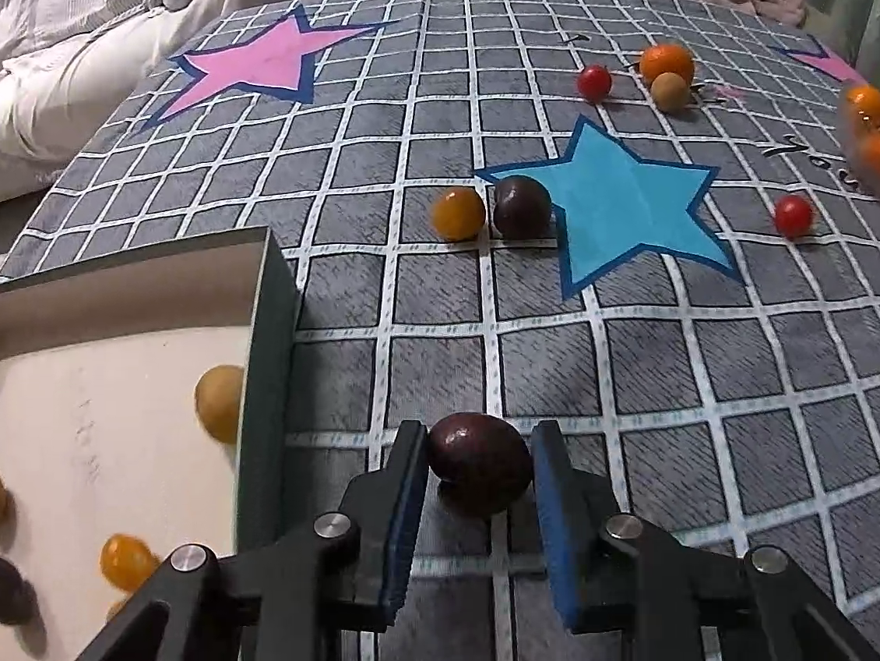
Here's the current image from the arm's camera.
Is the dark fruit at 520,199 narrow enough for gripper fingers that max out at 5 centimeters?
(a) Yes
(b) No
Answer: a
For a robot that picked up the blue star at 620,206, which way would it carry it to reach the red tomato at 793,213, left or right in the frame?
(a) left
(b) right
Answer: b
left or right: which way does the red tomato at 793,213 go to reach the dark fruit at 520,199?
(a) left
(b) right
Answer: a
